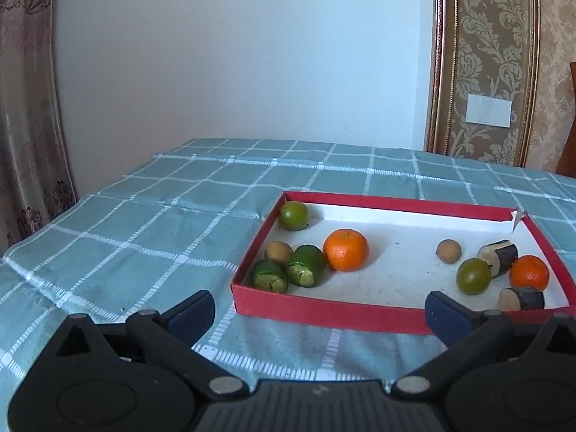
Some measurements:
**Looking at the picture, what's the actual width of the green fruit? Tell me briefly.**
The green fruit: about 3.5 centimeters.

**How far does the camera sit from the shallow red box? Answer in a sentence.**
I'd say 23.3 centimeters.

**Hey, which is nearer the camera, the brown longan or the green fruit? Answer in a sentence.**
The brown longan is in front.

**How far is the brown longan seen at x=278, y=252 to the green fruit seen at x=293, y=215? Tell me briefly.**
Around 7.5 centimeters.

